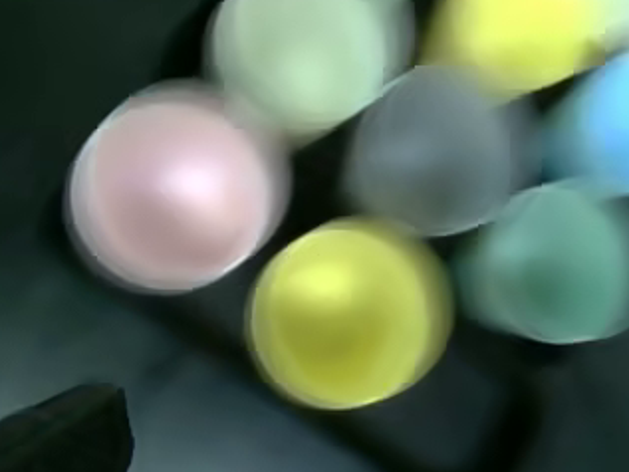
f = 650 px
<question>Which is closest to the camera between the black tray at (479, 457) and point (334, 74)?</question>
<answer>Depth-wise, of the black tray at (479, 457) and point (334, 74), the nearer is point (334, 74).</answer>
<question>I want to know how far point (624, 175) is from the camera. In millimeters, please.</question>
<answer>The picture puts point (624, 175) at a depth of 306 mm.</answer>
<question>Let me check the distance from point (334, 74) to the black tray at (479, 457). In millimeters, please.</question>
<answer>The distance from point (334, 74) to the black tray at (479, 457) is 228 mm.</answer>
<question>Depth of point (48, 280) minus depth of point (262, 187)? In millimeters, please.</question>
<answer>From the camera, point (48, 280) is more distant than point (262, 187) by 64 mm.</answer>
<question>Is point (473, 157) out past 500 mm from the camera? Answer yes or no.</question>
<answer>No</answer>
<question>If I'm looking through this camera, how far away is point (548, 242)? In millimeters, please.</question>
<answer>The camera's distance to point (548, 242) comes out to 297 mm.</answer>
<question>distance between point (624, 175) and point (548, 242)? In millimeters, please.</question>
<answer>The Euclidean distance from point (624, 175) to point (548, 242) measures 56 mm.</answer>
